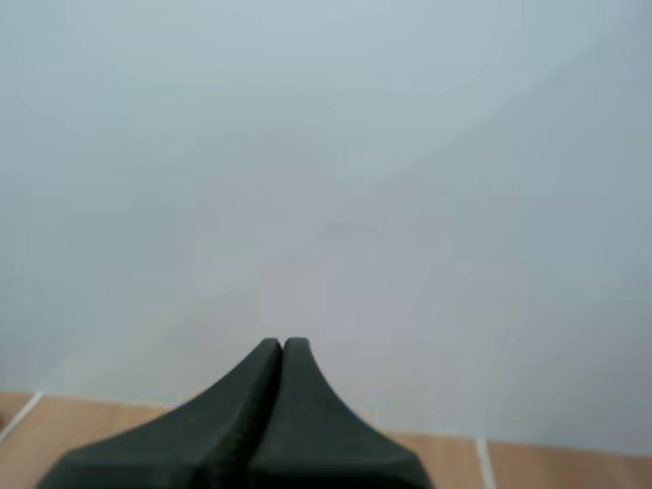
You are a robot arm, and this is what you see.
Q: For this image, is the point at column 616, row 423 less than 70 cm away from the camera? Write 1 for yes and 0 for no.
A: 1
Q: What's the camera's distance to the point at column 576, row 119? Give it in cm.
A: 26.9
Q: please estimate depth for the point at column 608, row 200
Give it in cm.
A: 30.4
